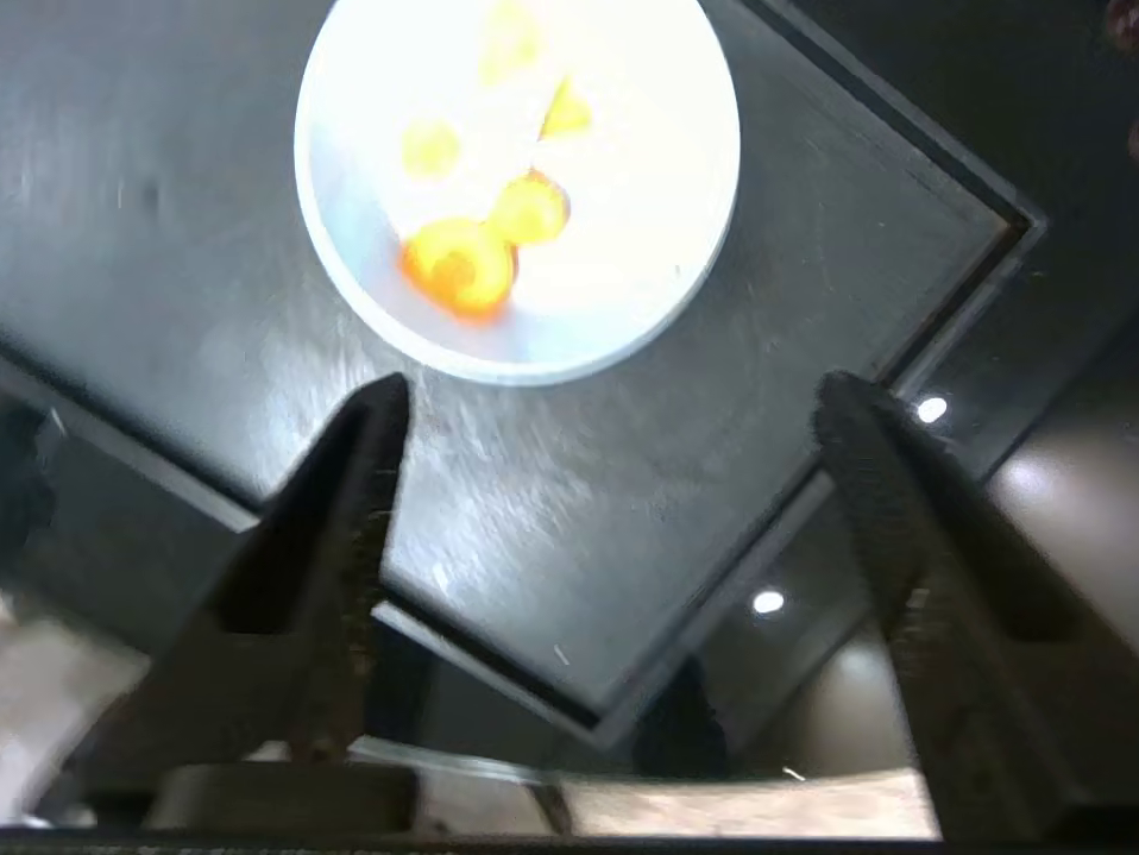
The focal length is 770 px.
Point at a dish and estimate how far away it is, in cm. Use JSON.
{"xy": [625, 274], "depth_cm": 24.0}
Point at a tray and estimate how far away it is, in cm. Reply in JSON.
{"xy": [92, 237], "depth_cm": 26.1}
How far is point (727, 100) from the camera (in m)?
0.204
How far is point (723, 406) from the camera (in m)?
0.274
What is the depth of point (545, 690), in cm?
30.3
